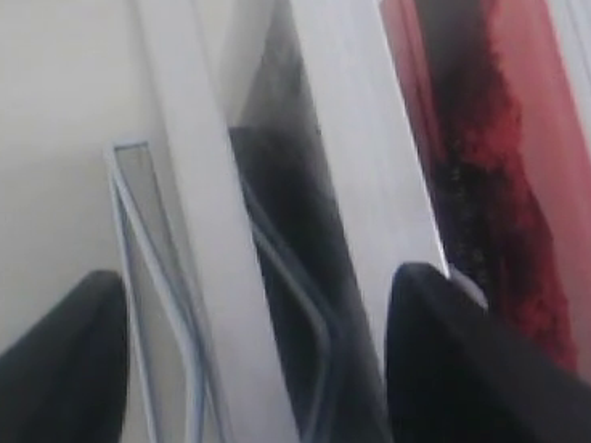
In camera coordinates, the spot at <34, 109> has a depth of 34.7 cm.
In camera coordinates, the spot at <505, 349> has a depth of 9.4 cm.
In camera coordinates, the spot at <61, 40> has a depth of 35.5 cm.
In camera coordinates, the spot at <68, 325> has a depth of 9.5 cm.
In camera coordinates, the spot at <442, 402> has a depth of 9.9 cm.
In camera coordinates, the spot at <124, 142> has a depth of 35.4 cm.
